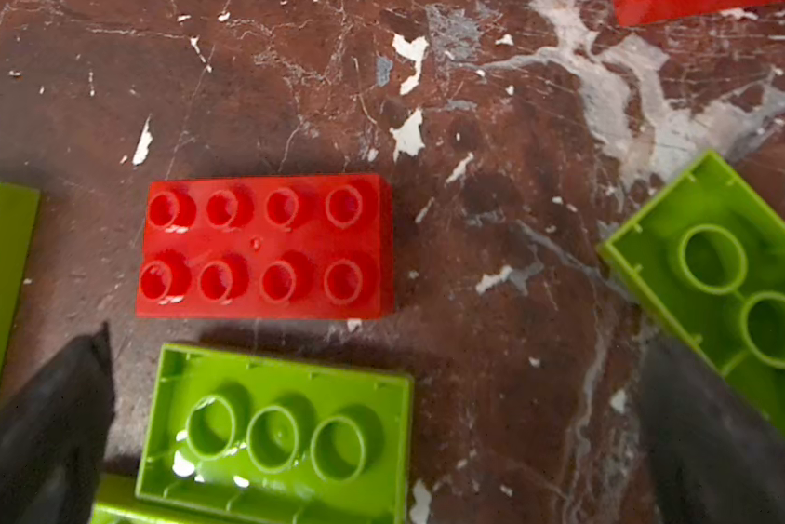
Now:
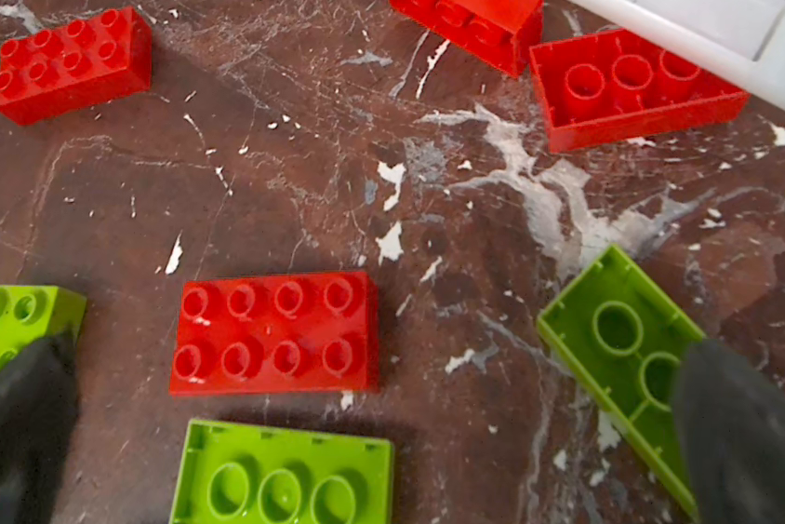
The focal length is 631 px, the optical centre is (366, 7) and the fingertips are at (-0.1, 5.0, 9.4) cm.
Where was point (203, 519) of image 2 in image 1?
[182, 457]
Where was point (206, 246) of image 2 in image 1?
[180, 132]
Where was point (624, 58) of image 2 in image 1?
out of view
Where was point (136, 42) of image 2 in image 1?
out of view
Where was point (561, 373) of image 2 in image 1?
[622, 299]
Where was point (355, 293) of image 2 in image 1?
[365, 203]
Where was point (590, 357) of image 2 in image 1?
[672, 294]
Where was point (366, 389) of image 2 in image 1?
[379, 315]
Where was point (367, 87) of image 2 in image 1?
out of view
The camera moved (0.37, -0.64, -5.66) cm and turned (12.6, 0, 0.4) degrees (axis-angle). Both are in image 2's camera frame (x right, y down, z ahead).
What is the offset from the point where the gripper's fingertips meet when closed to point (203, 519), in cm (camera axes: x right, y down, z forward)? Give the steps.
Same point in image 1: (182, 457)
Lens distortion: small
With the camera's turn undone = (182, 457) rotated by (-12.6, 0, -0.4) degrees = (146, 712)
Shift in y = 712 - 519 = 193 px
Pixels from centre = 712 - 7 = 705 px
Depth = (focal length * move down - pixels from centre * move ahead) / shift = (631 * (-0.64) - 705 * (-5.66)) / 193 = (-403.84 - (-3990.3)) / 193 = 3586.46 / 193 = 18.6 cm
Right of the camera ~ -4.8 cm
Down from the camera ~ 14.2 cm
From the fingertips = (right, down, depth) - fingertips = (-4.8, 14.2, 18.6) - (-0.1, 5.0, 9.4) = (-4.7, 9.2, 9.2) cm
Would the fingertips close on that exact spot? no
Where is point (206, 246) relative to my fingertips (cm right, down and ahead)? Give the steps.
Same point in image 1: (180, 132)
Lens distortion: small, but non-square pixels can throw off triangulation
Depth by eye ~ 23.8 cm
Right of the camera ~ -6.0 cm
Down from the camera ~ 8.4 cm
From the fingertips = (right, down, depth) - fingertips = (-6.0, 8.4, 23.8) - (-0.1, 5.0, 9.4) = (-5.9, 3.4, 14.4) cm
Would the fingertips close on that exact spot? no
